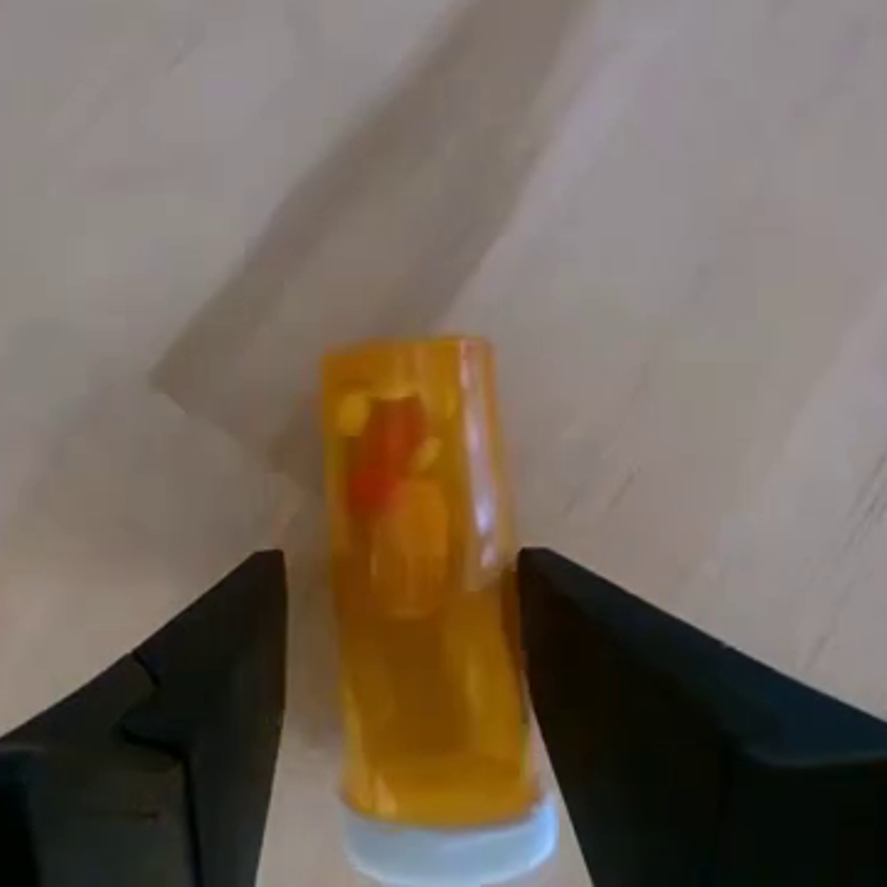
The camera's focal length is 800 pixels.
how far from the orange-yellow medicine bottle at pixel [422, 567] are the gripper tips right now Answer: 0.9 centimeters
